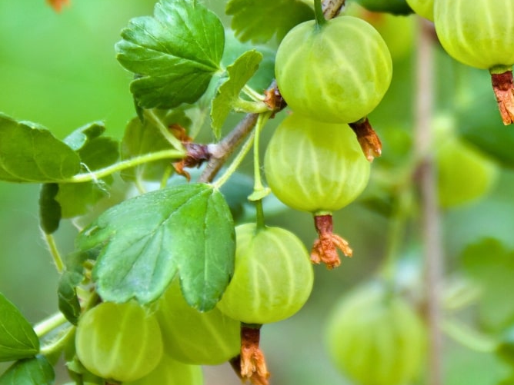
**Estimate the distance between the camera and the gooseberry at pixel column 333, row 69. Give it in inches.**
approx. 6.8 in

**what depth is the brown flower remnant on berry at pixel column 251, row 360 at
Give it in inches.**
approx. 7.1 in

**Compute the depth of the light green leaf at pixel column 165, row 245 in camera coordinates. Give it in inches.**
approx. 6.9 in

